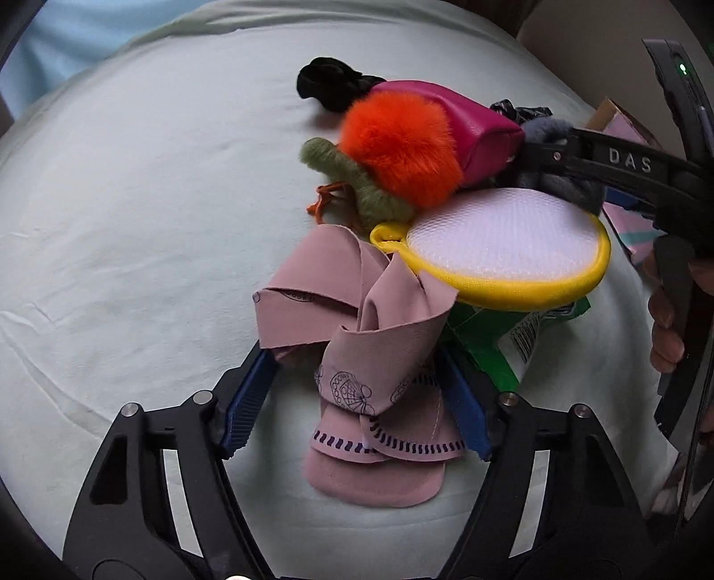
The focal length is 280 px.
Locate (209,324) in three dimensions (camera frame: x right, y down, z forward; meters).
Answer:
(-0.065, 0.017, 0.111)

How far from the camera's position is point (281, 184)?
0.484 ft

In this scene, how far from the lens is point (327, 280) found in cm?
10.0

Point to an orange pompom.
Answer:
[402, 147]

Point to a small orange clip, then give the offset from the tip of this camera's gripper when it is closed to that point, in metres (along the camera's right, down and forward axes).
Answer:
[326, 199], offset (-0.015, -0.082, 0.015)

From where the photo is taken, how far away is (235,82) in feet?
0.618

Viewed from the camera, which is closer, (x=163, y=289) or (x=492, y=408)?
(x=492, y=408)

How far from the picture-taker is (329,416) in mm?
98

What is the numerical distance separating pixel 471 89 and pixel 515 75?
0.235 m

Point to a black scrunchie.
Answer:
[326, 85]

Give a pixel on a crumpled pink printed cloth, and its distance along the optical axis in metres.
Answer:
(357,339), 0.085 metres

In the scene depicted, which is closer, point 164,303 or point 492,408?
point 492,408

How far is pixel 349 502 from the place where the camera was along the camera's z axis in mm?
96

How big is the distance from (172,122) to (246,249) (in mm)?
152

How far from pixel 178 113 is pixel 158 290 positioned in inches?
6.58

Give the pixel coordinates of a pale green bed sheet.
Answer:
[134, 201]

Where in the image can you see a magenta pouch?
[473, 130]

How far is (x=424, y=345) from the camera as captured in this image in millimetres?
85

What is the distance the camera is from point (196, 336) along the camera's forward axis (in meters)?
0.108

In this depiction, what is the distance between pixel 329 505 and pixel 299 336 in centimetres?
8.2

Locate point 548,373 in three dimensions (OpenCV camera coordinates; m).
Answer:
(0.122, 0.055, 0.133)

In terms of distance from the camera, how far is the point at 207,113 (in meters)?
0.166
